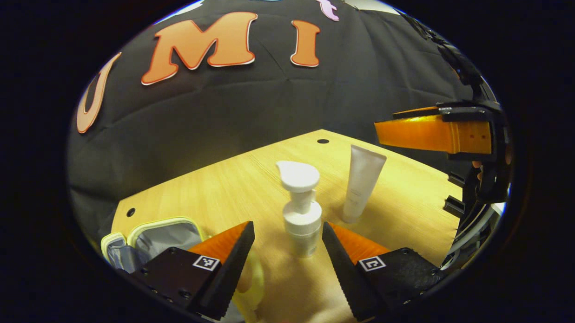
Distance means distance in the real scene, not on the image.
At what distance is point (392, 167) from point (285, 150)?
1.396 feet

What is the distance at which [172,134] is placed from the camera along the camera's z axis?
39.2 cm

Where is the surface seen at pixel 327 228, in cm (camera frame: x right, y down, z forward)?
(4.0, 7.6, 13.3)

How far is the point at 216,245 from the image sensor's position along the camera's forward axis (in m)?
0.088

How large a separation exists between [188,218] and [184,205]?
186mm

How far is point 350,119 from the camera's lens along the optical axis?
2.254 ft

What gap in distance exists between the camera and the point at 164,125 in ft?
1.170

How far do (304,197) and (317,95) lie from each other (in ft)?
2.074

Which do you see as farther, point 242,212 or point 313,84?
point 313,84

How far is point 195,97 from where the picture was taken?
385 mm

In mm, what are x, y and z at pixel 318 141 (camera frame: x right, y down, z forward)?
(141, -104, 669)

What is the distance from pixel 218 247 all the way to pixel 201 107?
0.502m

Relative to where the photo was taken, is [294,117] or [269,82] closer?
[269,82]

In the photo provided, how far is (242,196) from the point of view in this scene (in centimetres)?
38.3

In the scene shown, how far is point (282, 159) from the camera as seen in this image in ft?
1.793

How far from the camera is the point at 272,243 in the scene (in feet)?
0.783

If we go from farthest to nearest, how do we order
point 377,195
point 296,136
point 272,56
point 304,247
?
point 296,136
point 272,56
point 377,195
point 304,247

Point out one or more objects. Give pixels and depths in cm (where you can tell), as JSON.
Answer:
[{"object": "suitcase", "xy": [163, 235]}, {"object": "pump bottle", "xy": [300, 213], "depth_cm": 14.6}]
